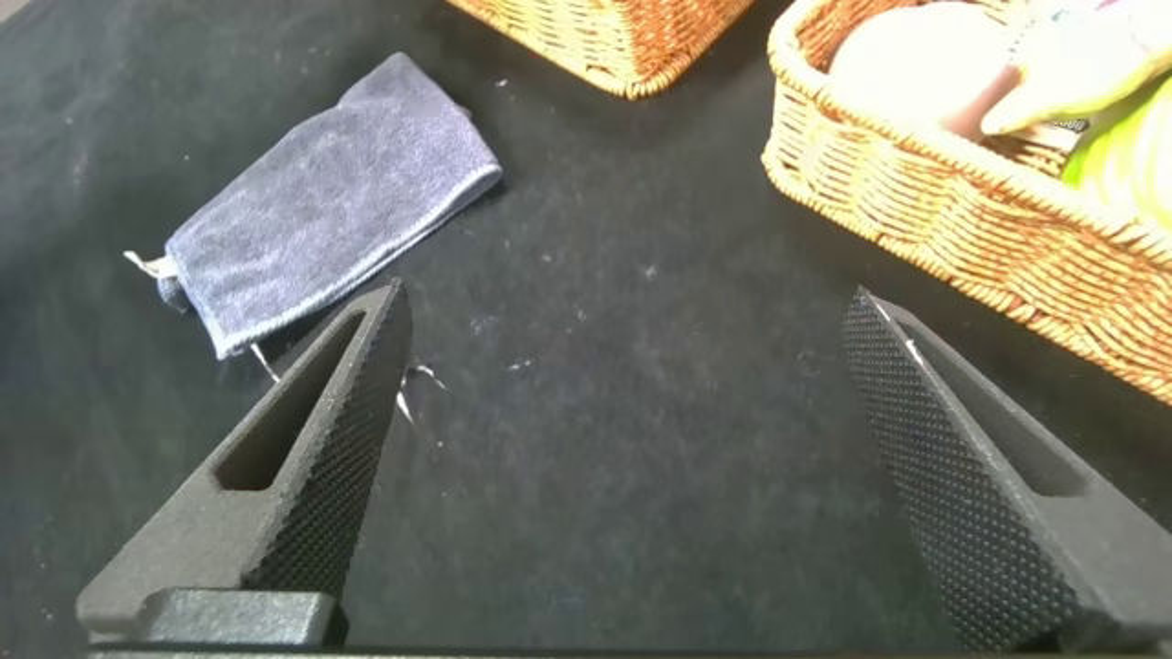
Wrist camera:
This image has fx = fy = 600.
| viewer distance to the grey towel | 31.3 cm. |
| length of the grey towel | 17.0 cm. |
